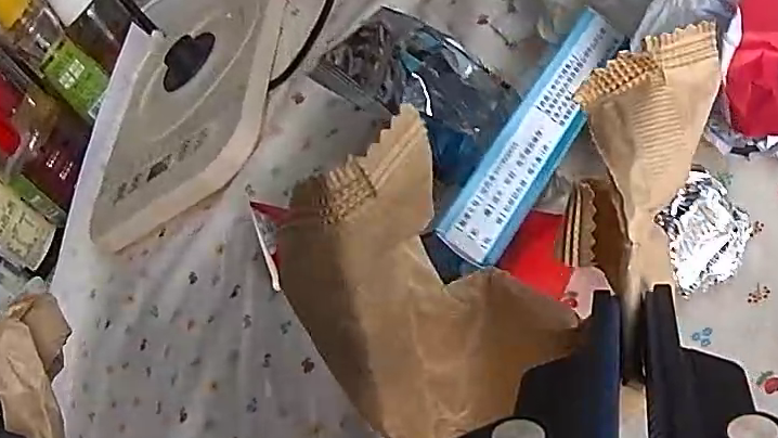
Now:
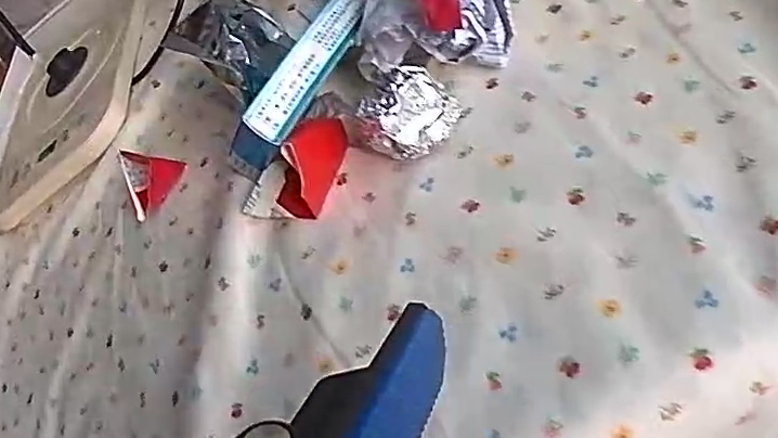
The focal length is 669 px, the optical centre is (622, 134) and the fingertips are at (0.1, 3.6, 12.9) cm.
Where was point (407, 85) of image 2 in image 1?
[695, 206]
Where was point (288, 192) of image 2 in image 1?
[502, 318]
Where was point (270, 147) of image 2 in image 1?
[478, 268]
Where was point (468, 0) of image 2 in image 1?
out of view
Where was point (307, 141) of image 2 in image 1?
[524, 248]
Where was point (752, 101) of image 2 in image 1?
out of view
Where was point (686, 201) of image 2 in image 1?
out of view
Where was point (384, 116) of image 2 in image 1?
[661, 251]
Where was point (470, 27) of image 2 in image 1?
out of view
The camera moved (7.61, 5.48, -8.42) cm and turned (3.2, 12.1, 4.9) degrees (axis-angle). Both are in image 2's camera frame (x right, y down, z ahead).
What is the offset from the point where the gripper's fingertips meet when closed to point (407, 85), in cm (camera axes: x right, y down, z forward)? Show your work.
In image 1: (695, 206)
Lens distortion: small
Corrected for the turn = (695, 206) rotated by (-3.2, -12.1, -4.9) degrees = (561, 244)
Parallax in y = 244 - 85 = 159 px
Pixels from centre = 244 - 134 = 110 px
Depth = (focal length * move down - pixels from centre * move ahead) / parallax = (669 * 5.48 - 110 * (-8.42)) / 159 = (3666.12 - (-926.2)) / 159 = 4592.32 / 159 = 28.9 cm
Right of the camera ~ -9.6 cm
Down from the camera ~ -2.2 cm
From the fingertips = (right, down, depth) - fingertips = (-9.6, -2.2, 28.9) - (0.1, 3.6, 12.9) = (-9.7, -5.8, 16.0) cm
Is that point where the fingertips would close? no
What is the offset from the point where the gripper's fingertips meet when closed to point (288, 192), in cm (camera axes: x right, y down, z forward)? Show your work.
In image 1: (502, 318)
Lens distortion: noticeable, but triangulation still works here
Corrected for the turn = (502, 318) rotated by (-3.2, -12.1, -4.9) degrees = (364, 388)
Parallax in y = 388 - 192 = 196 px
Pixels from centre = 388 - 134 = 254 px
Depth = (focal length * move down - pixels from centre * move ahead) / parallax = (669 * 5.48 - 254 * (-8.42)) / 196 = (3666.12 - (-2138.68)) / 196 = 5804.8 / 196 = 29.6 cm
Right of the camera ~ -16.3 cm
Down from the camera ~ 2.8 cm
From the fingertips = (right, down, depth) - fingertips = (-16.3, 2.8, 29.6) - (0.1, 3.6, 12.9) = (-16.4, -0.8, 16.7) cm
Is that point where the fingertips would close? no
